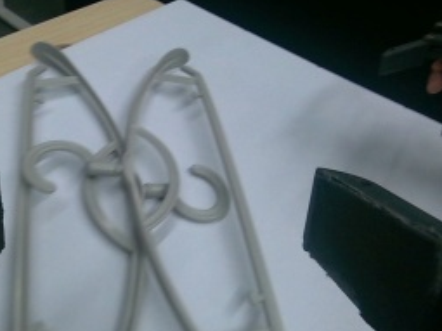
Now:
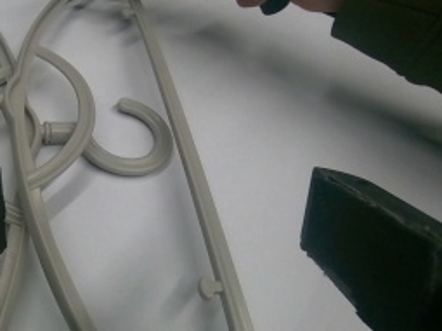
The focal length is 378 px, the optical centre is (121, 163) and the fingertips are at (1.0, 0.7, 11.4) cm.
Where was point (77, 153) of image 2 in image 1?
[170, 207]
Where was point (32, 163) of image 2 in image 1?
[144, 213]
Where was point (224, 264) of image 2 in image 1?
[265, 281]
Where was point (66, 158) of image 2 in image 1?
[164, 210]
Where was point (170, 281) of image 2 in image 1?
[230, 292]
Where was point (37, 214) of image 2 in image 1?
[151, 246]
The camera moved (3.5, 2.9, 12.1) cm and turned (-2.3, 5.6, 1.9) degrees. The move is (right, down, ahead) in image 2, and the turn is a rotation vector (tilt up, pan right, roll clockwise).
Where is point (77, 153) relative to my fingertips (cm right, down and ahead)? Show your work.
In image 1: (170, 207)
Lens distortion: small
With the camera's turn undone = (170, 207) rotated by (2.3, -5.6, -1.9) degrees = (134, 190)
Disparity in x = 134 − 77 = 57 px
Pixels from centre = 134 − 121 = 13 px
Depth = (focal length × move right − pixels from centre × move ahead) / disparity = (378 × 3.5 − 13 × 12.1) / 57 = (1323 − 157.3) / 57 = 1165.7 / 57 = 20.5 cm
Right of the camera = (x − centre x) × depth / focal length = (77 − 121) × 20.5 / 378 = -2.4 cm
Down from the camera = (y − centre y) × depth / focal length = (153 − 163) × 20.5 / 378 = -0.5 cm
Offset = (right, down, depth) − fingertips = (-2.4, -0.5, 20.5) − (1.0, 0.7, 11.4) = (-3.4, -1.2, 9.1) cm
Would the fingertips close on that exact spot? no
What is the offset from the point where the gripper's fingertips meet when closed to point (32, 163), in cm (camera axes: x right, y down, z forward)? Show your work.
In image 1: (144, 213)
Lens distortion: small
With the camera's turn undone = (144, 213) rotated by (2.3, -5.6, -1.9) degrees = (108, 197)
Disparity in x = 108 − 32 = 76 px
Pixels from centre = 108 − 121 = -13 px
Depth = (focal length × move right − pixels from centre × move ahead) / disparity = (378 × 3.5 − (-13) × 12.1) / 76 = (1323 − (-157.3)) / 76 = 1480.3 / 76 = 19.5 cm
Right of the camera = (x − centre x) × depth / focal length = (32 − 121) × 19.5 / 378 = -4.6 cm
Down from the camera = (y − centre y) × depth / focal length = (163 − 163) × 19.5 / 378 = 0.0 cm
Offset = (right, down, depth) − fingertips = (-4.6, 0.0, 19.5) − (1.0, 0.7, 11.4) = (-5.6, -0.7, 8.1) cm
Would the fingertips close on that exact spot? no
